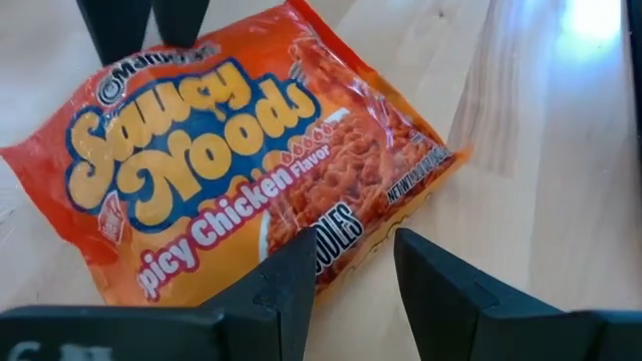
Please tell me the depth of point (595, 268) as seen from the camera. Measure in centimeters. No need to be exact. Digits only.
14

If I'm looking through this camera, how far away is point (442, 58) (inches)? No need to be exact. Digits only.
8

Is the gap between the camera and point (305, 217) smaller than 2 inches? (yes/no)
No.

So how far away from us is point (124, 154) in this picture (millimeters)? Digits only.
117

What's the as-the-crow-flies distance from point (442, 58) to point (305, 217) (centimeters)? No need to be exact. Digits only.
16

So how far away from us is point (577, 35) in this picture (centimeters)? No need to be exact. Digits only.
23

